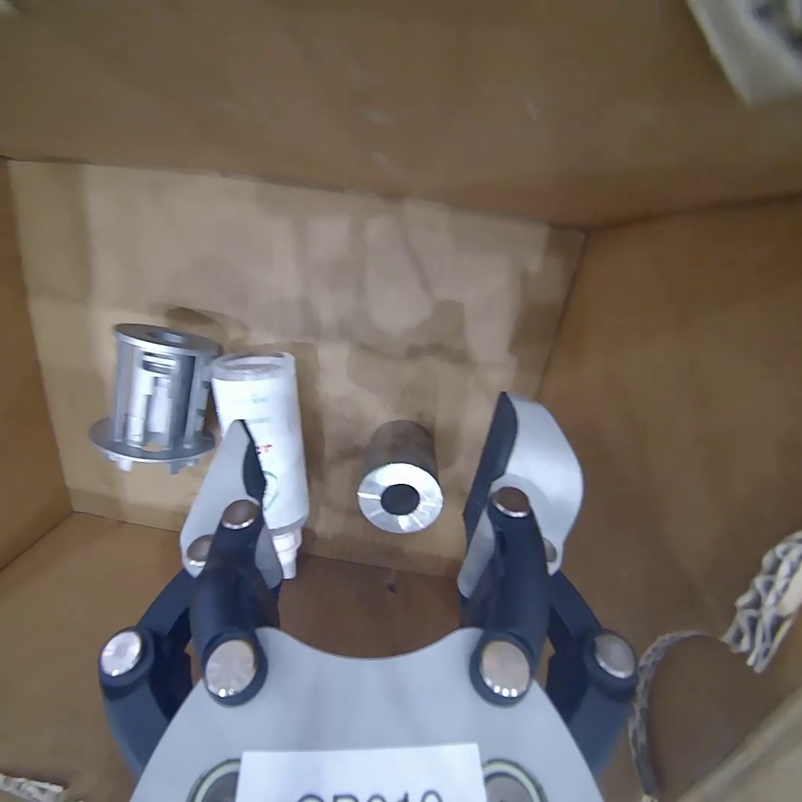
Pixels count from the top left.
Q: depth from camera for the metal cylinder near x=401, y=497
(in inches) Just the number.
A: 6.5
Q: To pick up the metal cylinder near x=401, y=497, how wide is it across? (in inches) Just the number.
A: 1.4
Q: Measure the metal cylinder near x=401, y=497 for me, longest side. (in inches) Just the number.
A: 2.2
